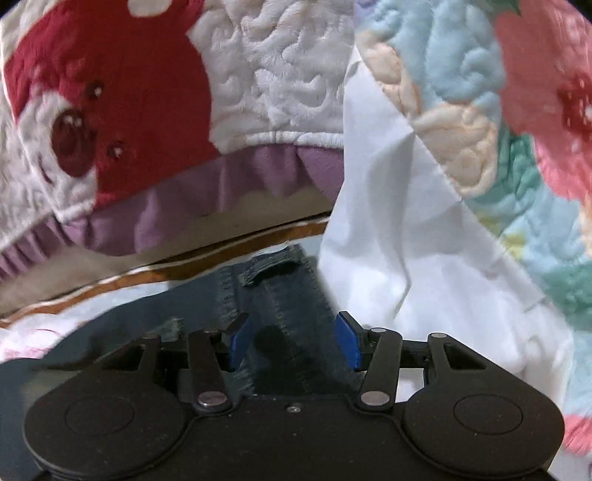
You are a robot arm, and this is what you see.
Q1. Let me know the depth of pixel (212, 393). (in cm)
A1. about 5.8 cm

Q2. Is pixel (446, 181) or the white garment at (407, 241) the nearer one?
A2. pixel (446, 181)

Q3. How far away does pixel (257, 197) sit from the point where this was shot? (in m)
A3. about 0.218 m

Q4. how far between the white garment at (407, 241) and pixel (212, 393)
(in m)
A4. about 0.149 m

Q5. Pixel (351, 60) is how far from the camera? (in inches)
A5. about 4.7 in

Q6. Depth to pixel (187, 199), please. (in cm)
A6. about 19.5 cm

